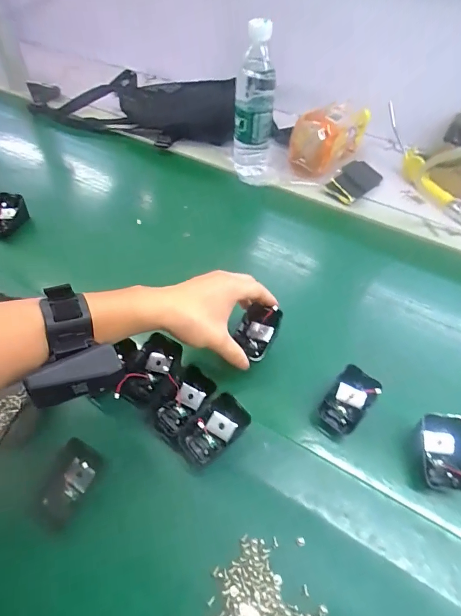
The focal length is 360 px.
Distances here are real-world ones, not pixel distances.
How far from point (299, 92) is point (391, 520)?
757 mm

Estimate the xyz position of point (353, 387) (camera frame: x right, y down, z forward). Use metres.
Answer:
(0.136, 0.087, 0.394)

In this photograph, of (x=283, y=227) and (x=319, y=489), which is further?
(x=283, y=227)

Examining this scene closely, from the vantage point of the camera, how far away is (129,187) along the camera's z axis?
90.8 centimetres

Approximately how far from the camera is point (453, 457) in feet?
1.182

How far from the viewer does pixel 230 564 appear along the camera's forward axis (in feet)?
1.028

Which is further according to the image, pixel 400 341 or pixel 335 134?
pixel 335 134

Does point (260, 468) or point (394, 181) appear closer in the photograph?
point (260, 468)

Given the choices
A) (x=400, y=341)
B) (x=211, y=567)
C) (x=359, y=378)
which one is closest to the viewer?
(x=211, y=567)

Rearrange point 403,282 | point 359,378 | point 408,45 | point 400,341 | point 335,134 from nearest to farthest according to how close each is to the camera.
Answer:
point 359,378, point 400,341, point 403,282, point 335,134, point 408,45

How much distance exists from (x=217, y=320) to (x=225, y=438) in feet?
0.388

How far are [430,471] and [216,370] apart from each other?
247 millimetres

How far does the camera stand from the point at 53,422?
39.3 centimetres

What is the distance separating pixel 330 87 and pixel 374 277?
441mm

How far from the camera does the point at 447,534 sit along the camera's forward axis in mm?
329

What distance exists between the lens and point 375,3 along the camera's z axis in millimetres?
620

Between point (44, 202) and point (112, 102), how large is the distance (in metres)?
0.349

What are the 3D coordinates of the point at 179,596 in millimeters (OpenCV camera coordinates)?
(-43, 243, 302)

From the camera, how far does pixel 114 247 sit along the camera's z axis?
111.2cm

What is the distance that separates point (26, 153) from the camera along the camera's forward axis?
873 mm

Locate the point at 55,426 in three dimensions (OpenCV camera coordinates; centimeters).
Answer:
(-19.2, 12.9, 39.2)

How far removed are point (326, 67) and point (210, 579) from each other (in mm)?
823

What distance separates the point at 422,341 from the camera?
483 millimetres
